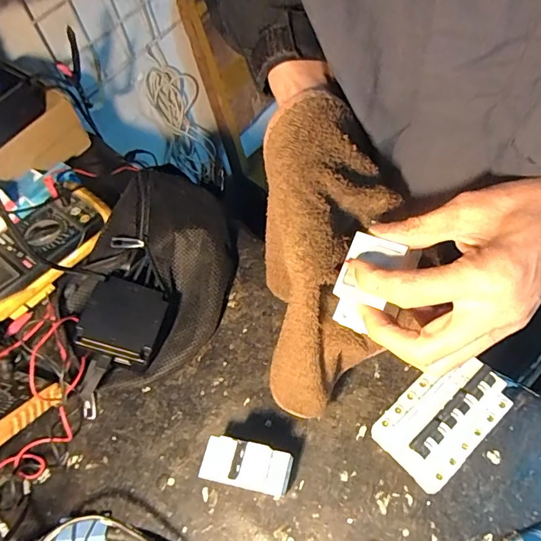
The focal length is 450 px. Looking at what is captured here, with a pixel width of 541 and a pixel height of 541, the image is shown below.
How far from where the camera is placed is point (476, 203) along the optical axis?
26.2 centimetres

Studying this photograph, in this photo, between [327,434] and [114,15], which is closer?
[327,434]

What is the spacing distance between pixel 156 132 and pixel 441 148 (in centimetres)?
77.2

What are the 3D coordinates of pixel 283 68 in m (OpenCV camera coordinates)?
(0.010, -0.134, 0.319)

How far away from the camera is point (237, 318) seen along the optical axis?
52.8 centimetres

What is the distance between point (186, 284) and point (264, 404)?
0.168 meters

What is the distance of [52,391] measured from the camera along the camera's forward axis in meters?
0.485

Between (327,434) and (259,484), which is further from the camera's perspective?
(327,434)

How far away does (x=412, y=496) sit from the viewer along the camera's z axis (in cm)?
39.8

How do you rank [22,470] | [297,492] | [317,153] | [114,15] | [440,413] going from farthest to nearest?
[114,15], [22,470], [297,492], [440,413], [317,153]

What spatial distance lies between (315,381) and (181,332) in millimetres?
207

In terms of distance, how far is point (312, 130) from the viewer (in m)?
0.286

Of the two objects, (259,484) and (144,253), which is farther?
(144,253)

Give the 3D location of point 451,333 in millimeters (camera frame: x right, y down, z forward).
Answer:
(103, 36, 248)

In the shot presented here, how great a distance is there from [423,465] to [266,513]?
6.21 inches

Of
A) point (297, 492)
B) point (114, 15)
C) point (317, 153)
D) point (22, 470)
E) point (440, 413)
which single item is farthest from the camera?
point (114, 15)

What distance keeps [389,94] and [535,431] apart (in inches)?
13.73

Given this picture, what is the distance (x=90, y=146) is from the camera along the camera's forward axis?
0.717m

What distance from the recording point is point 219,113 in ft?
3.447

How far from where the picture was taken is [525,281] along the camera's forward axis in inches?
9.05

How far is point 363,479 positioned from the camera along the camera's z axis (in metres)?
0.414

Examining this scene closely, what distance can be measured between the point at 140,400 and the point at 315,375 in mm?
231

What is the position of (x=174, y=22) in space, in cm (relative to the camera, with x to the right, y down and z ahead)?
(-17.5, -45.5, 91.0)
